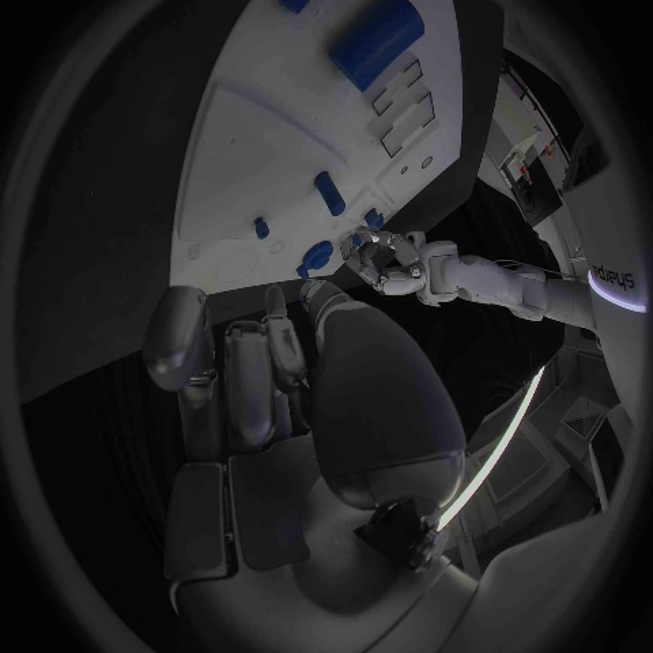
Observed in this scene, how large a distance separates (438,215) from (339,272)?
1.371 feet

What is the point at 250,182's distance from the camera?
0.13 meters

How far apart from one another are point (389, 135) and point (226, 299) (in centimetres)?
30.4

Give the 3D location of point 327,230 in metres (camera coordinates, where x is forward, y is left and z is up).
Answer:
(0.280, -0.008, 0.123)

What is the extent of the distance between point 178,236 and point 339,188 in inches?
7.19

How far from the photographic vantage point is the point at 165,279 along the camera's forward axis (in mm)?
170

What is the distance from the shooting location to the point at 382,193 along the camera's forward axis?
0.26 metres

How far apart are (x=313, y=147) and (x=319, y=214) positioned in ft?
0.31

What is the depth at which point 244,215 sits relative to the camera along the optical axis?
0.15m

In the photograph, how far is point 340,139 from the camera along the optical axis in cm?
14.3

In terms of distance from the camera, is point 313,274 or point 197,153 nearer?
point 197,153

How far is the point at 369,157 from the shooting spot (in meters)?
0.18

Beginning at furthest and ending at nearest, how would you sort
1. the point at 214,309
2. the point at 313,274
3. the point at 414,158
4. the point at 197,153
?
the point at 313,274, the point at 214,309, the point at 414,158, the point at 197,153

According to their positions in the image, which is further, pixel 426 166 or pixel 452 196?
pixel 452 196

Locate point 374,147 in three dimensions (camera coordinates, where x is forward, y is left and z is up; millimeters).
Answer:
(169, -61, 166)

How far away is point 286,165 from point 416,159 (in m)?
0.20

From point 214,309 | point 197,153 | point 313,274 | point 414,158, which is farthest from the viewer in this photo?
point 313,274

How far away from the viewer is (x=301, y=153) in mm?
127

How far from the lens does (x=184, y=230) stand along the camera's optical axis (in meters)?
0.12

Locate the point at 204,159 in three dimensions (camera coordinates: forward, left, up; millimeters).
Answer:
(87, 77, 88)

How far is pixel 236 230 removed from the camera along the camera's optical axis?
0.16 metres

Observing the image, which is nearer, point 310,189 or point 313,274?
point 310,189

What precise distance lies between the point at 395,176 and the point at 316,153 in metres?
0.16
